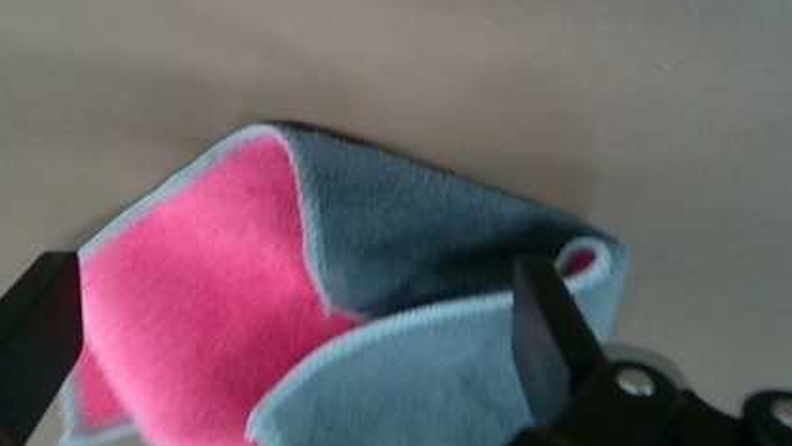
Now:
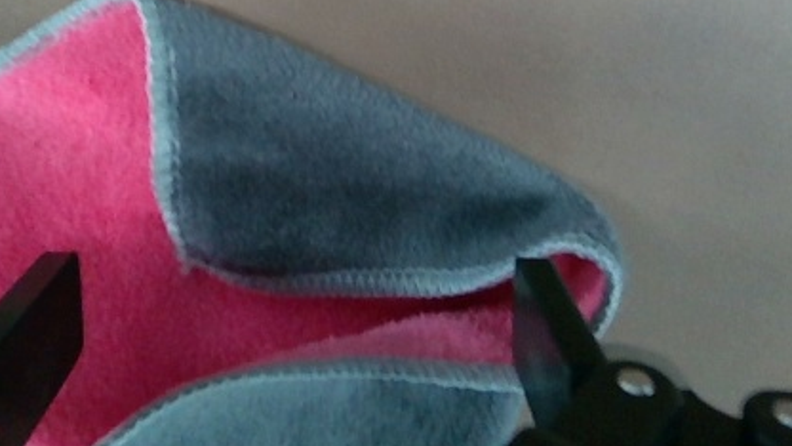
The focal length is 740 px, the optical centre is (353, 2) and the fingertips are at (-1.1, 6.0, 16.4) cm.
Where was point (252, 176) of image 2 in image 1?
[373, 250]
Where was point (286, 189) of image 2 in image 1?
[397, 256]
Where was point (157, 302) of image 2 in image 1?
[307, 337]
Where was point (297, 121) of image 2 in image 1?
[402, 211]
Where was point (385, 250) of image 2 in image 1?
[470, 288]
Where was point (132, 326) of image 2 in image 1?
[293, 356]
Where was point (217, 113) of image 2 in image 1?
[346, 212]
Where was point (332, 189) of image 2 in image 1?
[430, 253]
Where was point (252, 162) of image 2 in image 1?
[372, 242]
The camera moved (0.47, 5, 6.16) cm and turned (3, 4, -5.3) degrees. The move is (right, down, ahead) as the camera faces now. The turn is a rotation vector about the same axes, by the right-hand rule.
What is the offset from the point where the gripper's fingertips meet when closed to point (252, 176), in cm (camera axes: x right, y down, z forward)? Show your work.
Match in image 1: (373, 250)
Lens distortion: small
With the camera's turn undone = (373, 250) rotated by (-3, -4, 5.3) degrees = (296, 293)
Shift in y = 293 − 176 = 117 px
Pixels from centre = 293 − 2 = 291 px
Depth = (focal length × move down − pixels from centre × move ahead) ÷ shift = (740 × 5 − 291 × 6.16) ÷ 117 = (3700 − 1792.56) ÷ 117 = 1907.44 ÷ 117 = 16.3 cm
Right of the camera = (x − centre x) × depth ÷ focal length = (252 − 353) × 16.3 ÷ 740 = -2.2 cm
Down from the camera = (y − centre y) × depth ÷ focal length = (176 − 2) × 16.3 ÷ 740 = 3.8 cm
Offset = (right, down, depth) − fingertips = (-2.2, 3.8, 16.3) − (-1.1, 6.0, 16.4) = (-1.1, -2.2, -0.1) cm
Between the fingers? no
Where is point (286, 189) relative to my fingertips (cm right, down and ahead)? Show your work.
Match in image 1: (397, 256)
Lens distortion: small
With the camera's turn undone = (397, 256) rotated by (-3, -4, 5.3) degrees = (320, 301)
Shift in y = 301 − 189 = 112 px
Pixels from centre = 301 − 2 = 299 px
Depth = (focal length × move down − pixels from centre × move ahead) ÷ shift = (740 × 5 − 299 × 6.16) ÷ 112 = (3700 − 1841.84) ÷ 112 = 1858.16 ÷ 112 = 16.6 cm
Right of the camera = (x − centre x) × depth ÷ focal length = (286 − 353) × 16.6 ÷ 740 = -1.5 cm
Down from the camera = (y − centre y) × depth ÷ focal length = (189 − 2) × 16.6 ÷ 740 = 4.2 cm
Offset = (right, down, depth) − fingertips = (-1.5, 4.2, 16.6) − (-1.1, 6.0, 16.4) = (-0.4, -1.8, 0.2) cm
Between the fingers? maybe
